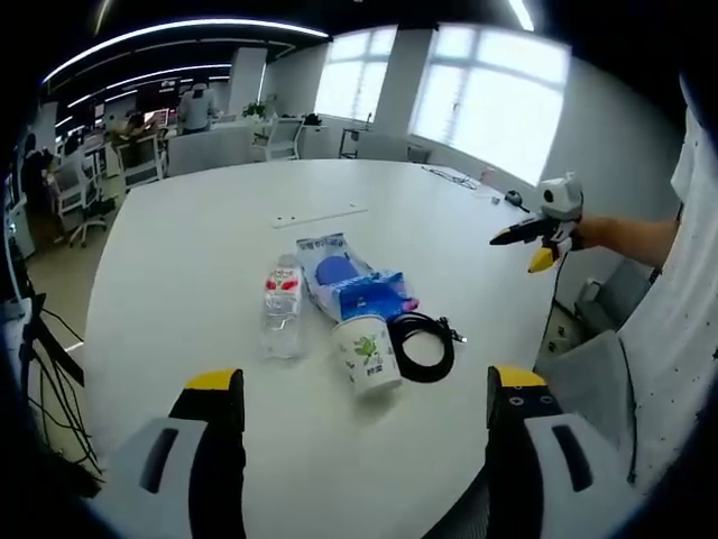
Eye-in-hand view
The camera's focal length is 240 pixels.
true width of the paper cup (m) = 0.059
